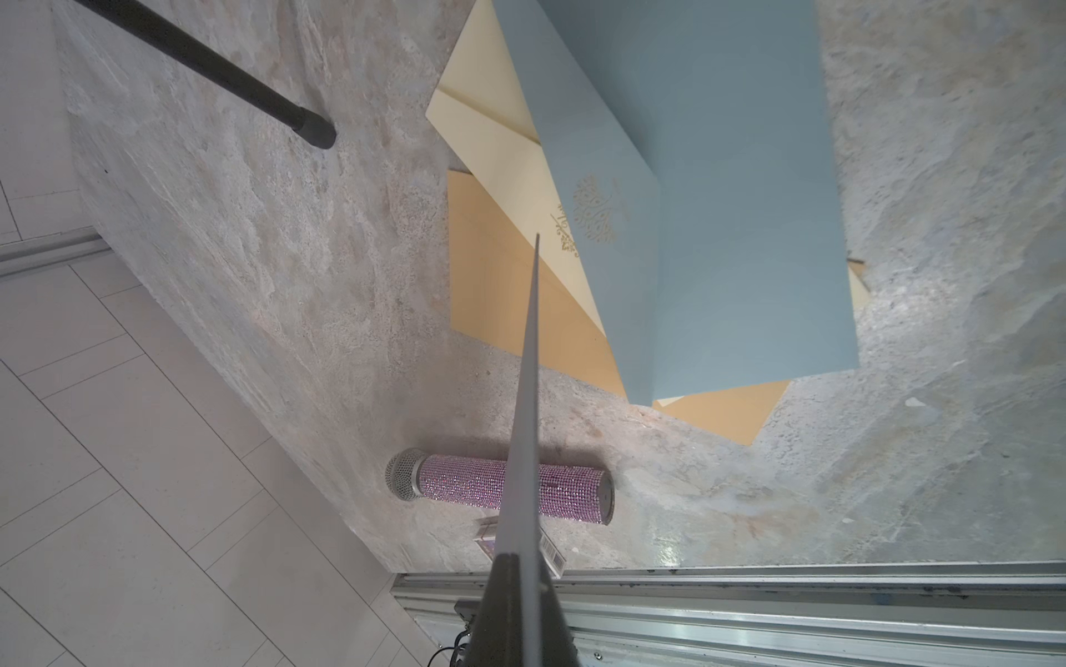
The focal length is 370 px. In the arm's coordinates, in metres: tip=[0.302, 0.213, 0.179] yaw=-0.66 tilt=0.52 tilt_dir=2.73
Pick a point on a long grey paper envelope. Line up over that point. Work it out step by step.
Long grey paper envelope: pixel (705, 75)
Where the gripper would land: (656, 301)
Gap right in the image ≈ 0.000 m
Gap up in the image ≈ 0.098 m
Image right, in the arm's axes = (cos(yaw), sin(yaw)) = (cos(-0.66), sin(-0.66)) = (0.790, -0.613)
Image up, in the arm's axes = (-sin(yaw), cos(yaw)) = (0.613, 0.790)
Move = gap right × image right + gap up × image up = 0.000 × (0.790, -0.613) + 0.098 × (0.613, 0.790) = (0.060, 0.077) m
Target = tip + move = (0.302, 0.213) + (0.060, 0.077) = (0.362, 0.290) m
Distance to move = √(0.060² + 0.077²) = 0.098 m
Lined up to begin with (within 0.02 m)? 0.098 ≥ 0.02, so no
